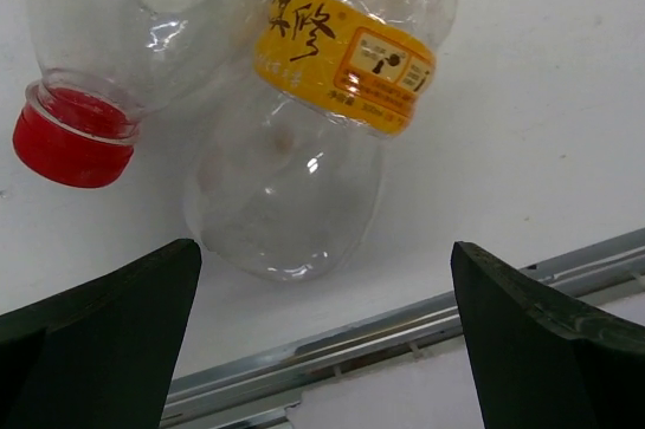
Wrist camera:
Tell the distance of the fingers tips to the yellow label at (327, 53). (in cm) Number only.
6.1

